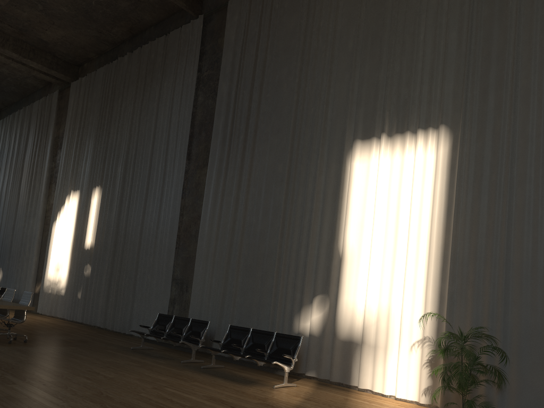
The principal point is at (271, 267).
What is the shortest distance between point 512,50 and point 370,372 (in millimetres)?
5389

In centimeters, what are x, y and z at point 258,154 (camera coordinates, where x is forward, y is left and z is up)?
(1021, 28, 246)

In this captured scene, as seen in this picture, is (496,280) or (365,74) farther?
(365,74)

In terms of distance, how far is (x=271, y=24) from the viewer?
10514 millimetres

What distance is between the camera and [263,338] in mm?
8379

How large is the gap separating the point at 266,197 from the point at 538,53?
5302 millimetres

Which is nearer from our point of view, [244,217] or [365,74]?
[365,74]

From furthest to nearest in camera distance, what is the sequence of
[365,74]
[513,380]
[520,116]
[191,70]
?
[191,70]
[365,74]
[520,116]
[513,380]

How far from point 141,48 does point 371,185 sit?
9.92 m

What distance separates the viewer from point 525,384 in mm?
6216

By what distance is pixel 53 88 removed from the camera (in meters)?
19.0

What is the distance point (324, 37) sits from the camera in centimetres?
934

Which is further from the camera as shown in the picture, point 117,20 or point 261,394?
point 117,20

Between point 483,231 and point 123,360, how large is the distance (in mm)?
6394

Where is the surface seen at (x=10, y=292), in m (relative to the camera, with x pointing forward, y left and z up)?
(10.15, 5.69, -0.56)

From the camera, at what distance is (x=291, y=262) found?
9155 millimetres

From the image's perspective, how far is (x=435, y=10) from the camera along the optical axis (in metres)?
7.81

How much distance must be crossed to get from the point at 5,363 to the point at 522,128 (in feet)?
27.2

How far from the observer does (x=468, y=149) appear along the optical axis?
7147mm

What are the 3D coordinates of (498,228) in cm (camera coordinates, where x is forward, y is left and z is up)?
(667, -323, 56)

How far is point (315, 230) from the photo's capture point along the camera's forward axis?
891cm

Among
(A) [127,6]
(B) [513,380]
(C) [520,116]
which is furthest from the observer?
(A) [127,6]

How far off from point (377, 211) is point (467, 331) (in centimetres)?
245
